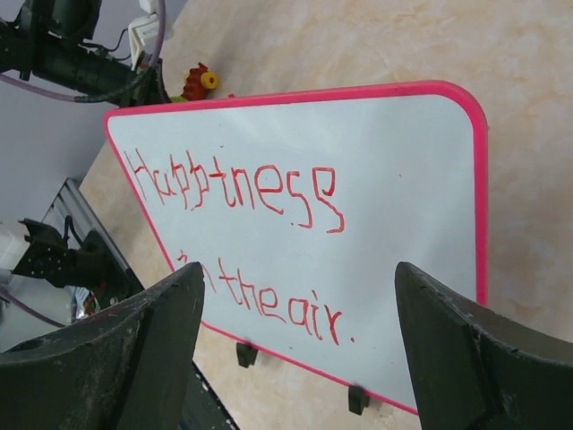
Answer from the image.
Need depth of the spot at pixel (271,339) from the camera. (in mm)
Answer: ~411mm
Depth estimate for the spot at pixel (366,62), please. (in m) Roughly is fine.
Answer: ~0.50m
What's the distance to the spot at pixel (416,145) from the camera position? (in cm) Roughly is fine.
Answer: ~20cm
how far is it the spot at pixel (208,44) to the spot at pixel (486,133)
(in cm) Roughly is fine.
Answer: ~66cm
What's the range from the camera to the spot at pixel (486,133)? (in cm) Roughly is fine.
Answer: ~18cm
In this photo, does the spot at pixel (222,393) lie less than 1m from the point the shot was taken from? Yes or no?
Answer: yes
